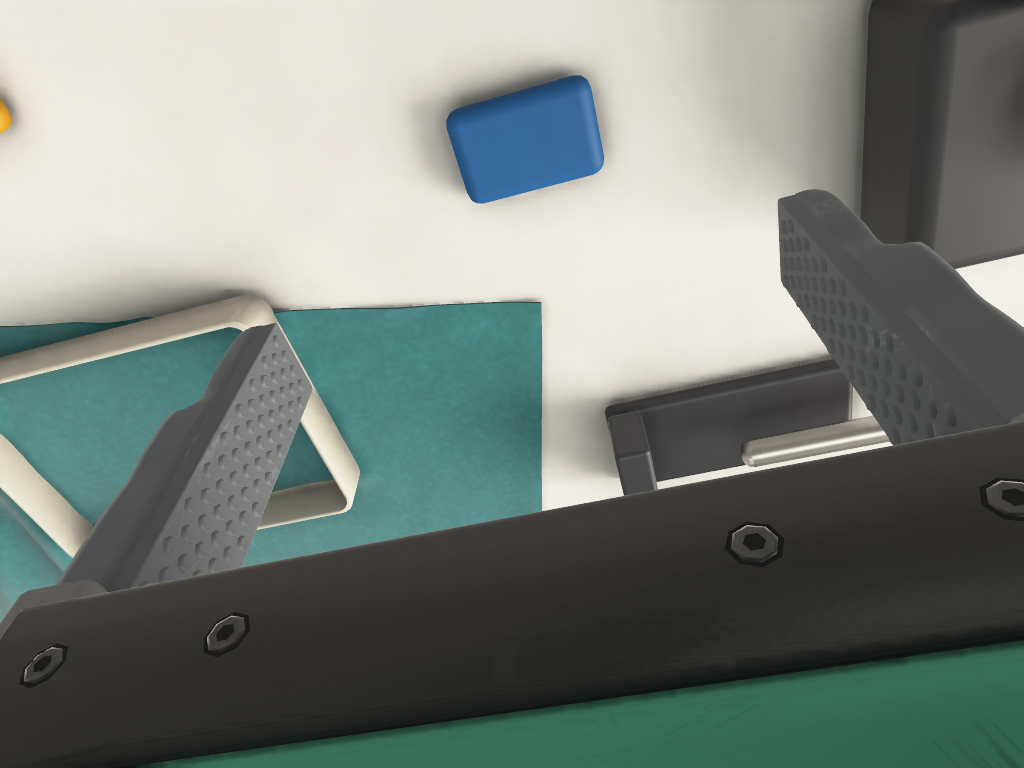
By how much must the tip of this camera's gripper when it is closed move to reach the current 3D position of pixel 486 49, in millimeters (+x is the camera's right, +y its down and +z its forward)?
(-13, -113, 114)

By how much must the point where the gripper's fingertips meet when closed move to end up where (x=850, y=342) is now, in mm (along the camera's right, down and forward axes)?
(54, 12, -38)

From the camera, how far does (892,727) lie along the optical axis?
0.143ft

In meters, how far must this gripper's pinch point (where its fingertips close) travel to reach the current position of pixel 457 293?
0.183

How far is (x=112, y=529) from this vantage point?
10.6cm

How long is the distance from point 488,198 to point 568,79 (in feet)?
0.185

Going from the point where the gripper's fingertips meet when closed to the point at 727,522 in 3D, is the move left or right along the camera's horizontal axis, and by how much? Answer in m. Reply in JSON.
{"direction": "right", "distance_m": 0.017}

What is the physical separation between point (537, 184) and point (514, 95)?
36 mm

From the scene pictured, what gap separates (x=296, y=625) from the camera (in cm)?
6.4

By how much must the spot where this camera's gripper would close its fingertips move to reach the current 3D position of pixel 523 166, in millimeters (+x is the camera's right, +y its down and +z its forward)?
(2, -71, 127)

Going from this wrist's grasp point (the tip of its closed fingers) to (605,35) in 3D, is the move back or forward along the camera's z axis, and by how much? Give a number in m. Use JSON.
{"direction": "forward", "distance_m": 0.111}

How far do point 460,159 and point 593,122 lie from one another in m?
0.056

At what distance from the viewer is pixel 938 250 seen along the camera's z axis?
0.258 meters

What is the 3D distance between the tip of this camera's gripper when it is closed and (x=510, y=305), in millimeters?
182

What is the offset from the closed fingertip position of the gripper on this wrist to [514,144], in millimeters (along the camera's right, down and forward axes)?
(-2, -79, 122)

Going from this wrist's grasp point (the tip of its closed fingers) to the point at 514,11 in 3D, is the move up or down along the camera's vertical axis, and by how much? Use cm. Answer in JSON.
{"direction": "up", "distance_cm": 12.4}

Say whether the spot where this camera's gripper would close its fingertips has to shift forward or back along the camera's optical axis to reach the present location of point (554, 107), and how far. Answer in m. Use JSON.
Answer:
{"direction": "forward", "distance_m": 0.114}

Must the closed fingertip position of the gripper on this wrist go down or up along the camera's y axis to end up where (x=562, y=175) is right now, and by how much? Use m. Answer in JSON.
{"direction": "up", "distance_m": 0.068}

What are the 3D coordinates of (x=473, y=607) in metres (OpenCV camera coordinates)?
(-0.003, 0.020, 0.061)

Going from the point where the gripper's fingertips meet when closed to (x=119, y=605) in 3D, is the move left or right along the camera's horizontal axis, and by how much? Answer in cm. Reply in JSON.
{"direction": "left", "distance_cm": 4.5}
